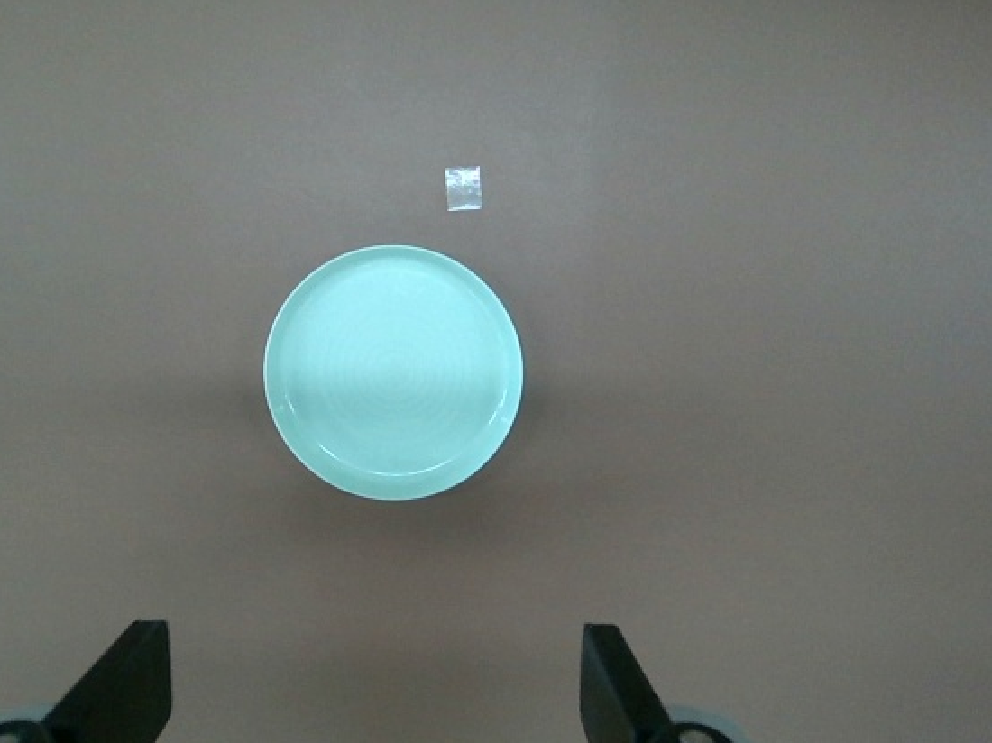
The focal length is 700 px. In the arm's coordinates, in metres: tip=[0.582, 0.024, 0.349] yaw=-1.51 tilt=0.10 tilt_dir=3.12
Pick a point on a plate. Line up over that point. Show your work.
Plate: at (394, 368)
Spot straight below the gripper: (412, 372)
Offset right in the picture ≈ -0.013 m
Offset up in the picture ≈ 0.003 m
Picture right, in the arm's axes = (cos(yaw), sin(yaw)) = (cos(-1.51), sin(-1.51)) = (0.061, -0.998)
Picture up, in the arm's axes = (-sin(yaw), cos(yaw)) = (0.998, 0.061)
Move = offset right × picture right + offset up × picture up = -0.013 × (0.061, -0.998) + 0.003 × (0.998, 0.061) = (0.002, 0.013) m
Target = tip + move = (0.582, 0.024) + (0.002, 0.013) = (0.584, 0.037) m
Distance to move = √(0.002² + 0.013²) = 0.013 m
Lined up before the move (within 0.02 m)? 0.013 < 0.02, so yes
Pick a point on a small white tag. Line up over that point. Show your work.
Small white tag: at (462, 179)
Spot straight below the gripper: (412, 372)
Offset right in the picture ≈ 0.039 m
Offset up in the picture ≈ 0.136 m
Picture right, in the arm's axes = (cos(yaw), sin(yaw)) = (cos(-1.51), sin(-1.51)) = (0.061, -0.998)
Picture up, in the arm's axes = (-sin(yaw), cos(yaw)) = (0.998, 0.061)
Move = offset right × picture right + offset up × picture up = 0.039 × (0.061, -0.998) + 0.136 × (0.998, 0.061) = (0.138, -0.031) m
Target = tip + move = (0.582, 0.024) + (0.138, -0.031) = (0.720, -0.007) m
Distance to move = √(0.138² + (-0.031)²) = 0.141 m
Lined up before the move (within 0.02 m)? 0.141 ≥ 0.02, so no
